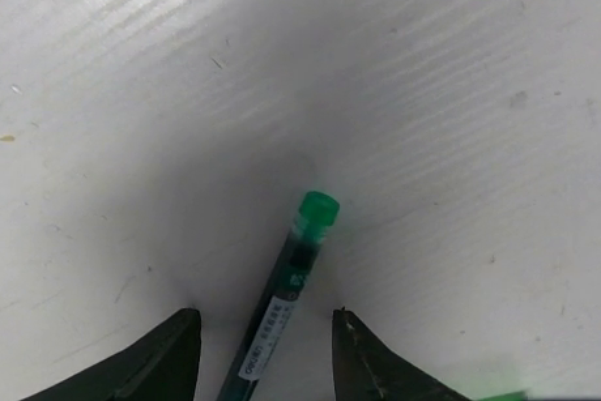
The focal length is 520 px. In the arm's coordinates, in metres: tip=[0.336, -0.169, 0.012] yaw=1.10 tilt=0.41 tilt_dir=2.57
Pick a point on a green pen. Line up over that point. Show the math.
Green pen: at (295, 261)
Going straight down, the gripper lands at: (264, 320)
Error right in the picture ≈ 0.009 m
Error up in the picture ≈ 0.020 m
Picture right, in the arm's axes = (cos(yaw), sin(yaw)) = (cos(1.10), sin(1.10)) = (0.454, 0.891)
Picture up, in the arm's axes = (-sin(yaw), cos(yaw)) = (-0.891, 0.454)
Move = error right * picture right + error up * picture up = 0.009 * (0.454, 0.891) + 0.020 * (-0.891, 0.454) = (-0.014, 0.017) m
Goal = tip + move = (0.336, -0.169) + (-0.014, 0.017) = (0.322, -0.152) m
Distance to move = sqrt((-0.014)^2 + 0.017^2) = 0.022 m
Lined up already (within 0.02 m)? 0.022 >= 0.02, so no
